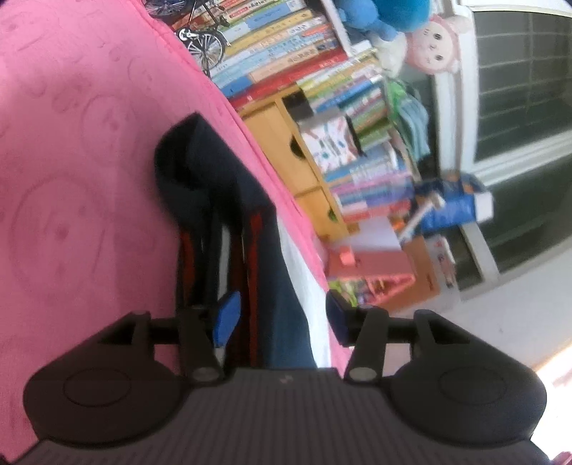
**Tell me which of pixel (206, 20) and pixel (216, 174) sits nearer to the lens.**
pixel (216, 174)

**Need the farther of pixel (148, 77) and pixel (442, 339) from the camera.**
pixel (148, 77)

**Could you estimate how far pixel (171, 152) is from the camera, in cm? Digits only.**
19.6

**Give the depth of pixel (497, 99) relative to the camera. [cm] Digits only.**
67.9

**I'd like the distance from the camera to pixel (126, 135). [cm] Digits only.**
18.1

